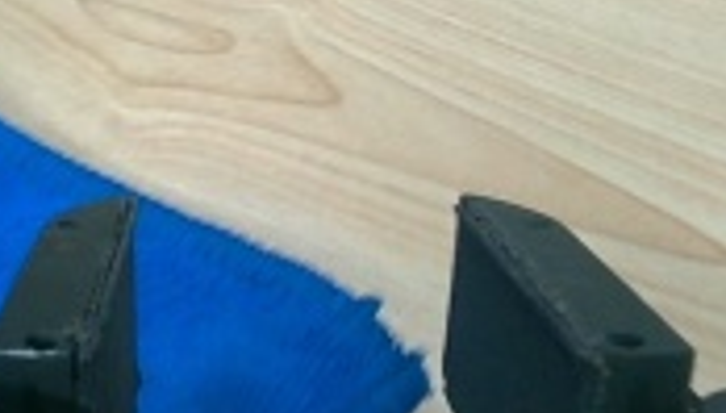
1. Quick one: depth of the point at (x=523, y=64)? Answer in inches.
Roughly 6.9 in from the viewpoint.
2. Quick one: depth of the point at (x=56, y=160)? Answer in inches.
Roughly 6.2 in from the viewpoint.
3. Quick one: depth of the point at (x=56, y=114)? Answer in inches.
Roughly 6.7 in from the viewpoint.
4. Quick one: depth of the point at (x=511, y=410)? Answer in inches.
Roughly 3.4 in from the viewpoint.
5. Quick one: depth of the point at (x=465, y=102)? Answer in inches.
Roughly 6.8 in from the viewpoint.
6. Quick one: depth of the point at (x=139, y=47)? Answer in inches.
Roughly 7.1 in from the viewpoint.
